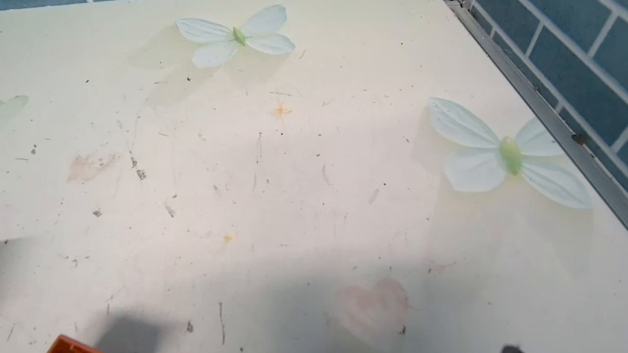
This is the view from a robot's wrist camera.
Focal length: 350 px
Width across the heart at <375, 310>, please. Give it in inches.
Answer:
1.4 in.
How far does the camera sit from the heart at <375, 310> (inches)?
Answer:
6.9 in.
